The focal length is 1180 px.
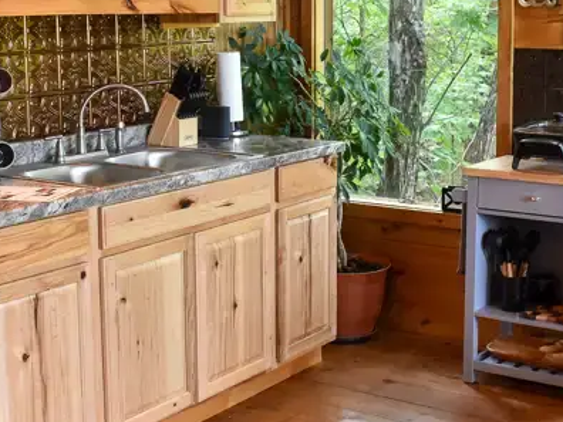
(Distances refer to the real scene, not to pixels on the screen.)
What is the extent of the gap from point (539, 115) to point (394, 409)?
1249mm

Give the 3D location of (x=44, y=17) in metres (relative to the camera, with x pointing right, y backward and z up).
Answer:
(-0.76, -3.77, 0.62)

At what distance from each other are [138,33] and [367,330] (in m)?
1.51

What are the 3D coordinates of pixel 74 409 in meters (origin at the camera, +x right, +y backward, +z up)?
(-0.57, -3.28, -0.55)

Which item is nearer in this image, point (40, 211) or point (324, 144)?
point (40, 211)

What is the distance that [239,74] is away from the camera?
4.37m

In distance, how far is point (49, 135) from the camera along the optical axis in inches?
151

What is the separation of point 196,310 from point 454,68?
160 cm

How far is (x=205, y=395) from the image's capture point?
3780 mm

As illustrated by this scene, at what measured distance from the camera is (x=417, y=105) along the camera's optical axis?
4765 millimetres

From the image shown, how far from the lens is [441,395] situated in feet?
13.5

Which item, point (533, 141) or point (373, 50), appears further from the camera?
point (373, 50)

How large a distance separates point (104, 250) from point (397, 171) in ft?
6.05

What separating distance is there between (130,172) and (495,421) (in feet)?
4.71

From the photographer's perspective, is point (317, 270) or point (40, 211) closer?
point (40, 211)

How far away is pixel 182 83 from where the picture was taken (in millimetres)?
4170

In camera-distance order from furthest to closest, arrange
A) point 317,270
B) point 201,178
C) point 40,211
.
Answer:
point 317,270
point 201,178
point 40,211

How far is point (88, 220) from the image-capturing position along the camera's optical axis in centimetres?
325

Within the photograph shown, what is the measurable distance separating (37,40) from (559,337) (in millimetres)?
2215

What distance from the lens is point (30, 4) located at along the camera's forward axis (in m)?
3.40

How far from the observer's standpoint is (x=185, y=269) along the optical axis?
12.0 ft

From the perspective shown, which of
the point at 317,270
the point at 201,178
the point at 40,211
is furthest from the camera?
the point at 317,270

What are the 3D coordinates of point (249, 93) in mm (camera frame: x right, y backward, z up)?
(-123, -4548, 455)
